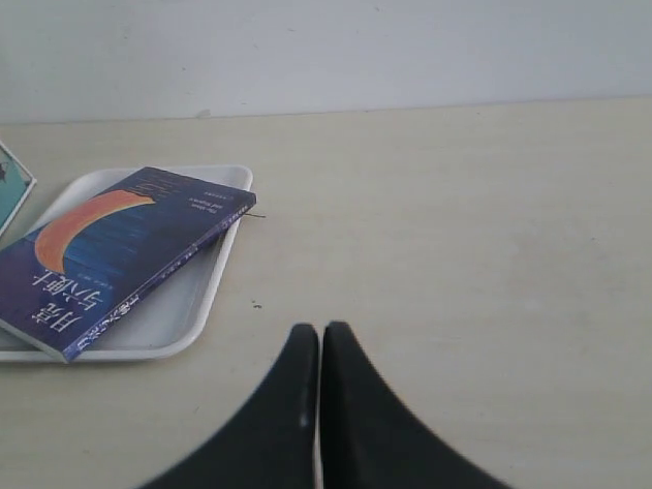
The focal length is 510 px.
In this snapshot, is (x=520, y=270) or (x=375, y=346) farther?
(x=520, y=270)

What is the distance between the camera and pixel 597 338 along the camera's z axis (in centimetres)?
33.7

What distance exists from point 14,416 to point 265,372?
156 millimetres

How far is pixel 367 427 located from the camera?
0.076 m

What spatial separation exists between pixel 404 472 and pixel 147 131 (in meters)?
0.667

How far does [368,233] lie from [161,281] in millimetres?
176

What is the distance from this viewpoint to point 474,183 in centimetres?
49.8

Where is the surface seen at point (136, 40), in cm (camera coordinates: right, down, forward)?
(-23.2, -25.0, 62.1)

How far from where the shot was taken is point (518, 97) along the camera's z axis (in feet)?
2.076

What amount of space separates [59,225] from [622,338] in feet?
1.475

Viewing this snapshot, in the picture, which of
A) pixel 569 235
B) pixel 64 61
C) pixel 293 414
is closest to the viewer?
pixel 293 414

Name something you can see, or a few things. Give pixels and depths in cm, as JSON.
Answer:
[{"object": "tray", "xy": [172, 328], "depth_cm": 37.3}]

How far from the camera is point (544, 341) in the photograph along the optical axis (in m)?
0.338

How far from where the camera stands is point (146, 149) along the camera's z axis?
618 mm

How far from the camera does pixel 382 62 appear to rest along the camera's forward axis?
2.019 feet

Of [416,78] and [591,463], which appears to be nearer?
[591,463]

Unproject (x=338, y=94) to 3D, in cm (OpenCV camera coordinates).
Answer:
(1.6, -19.2, 64.7)

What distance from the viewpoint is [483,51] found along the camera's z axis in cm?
59.8
